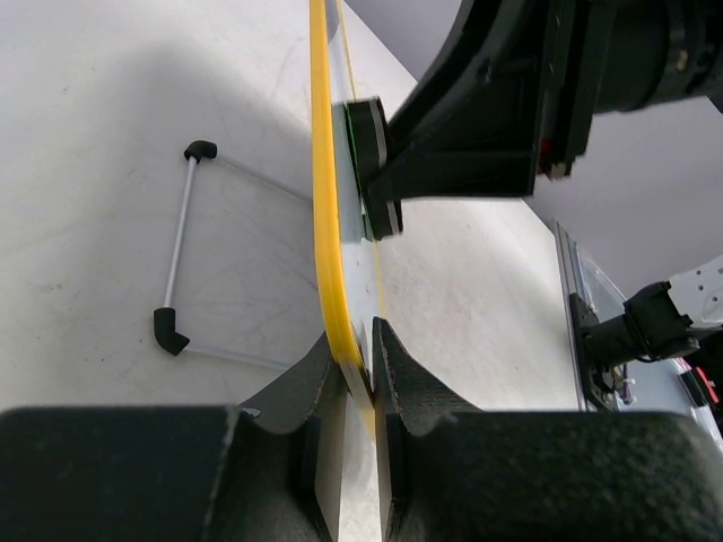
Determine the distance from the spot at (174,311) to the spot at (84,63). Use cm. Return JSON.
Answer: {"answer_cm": 17.6}
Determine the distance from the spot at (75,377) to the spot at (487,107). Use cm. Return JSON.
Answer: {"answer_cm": 21.8}
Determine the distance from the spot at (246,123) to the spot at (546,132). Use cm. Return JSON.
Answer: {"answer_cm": 24.7}
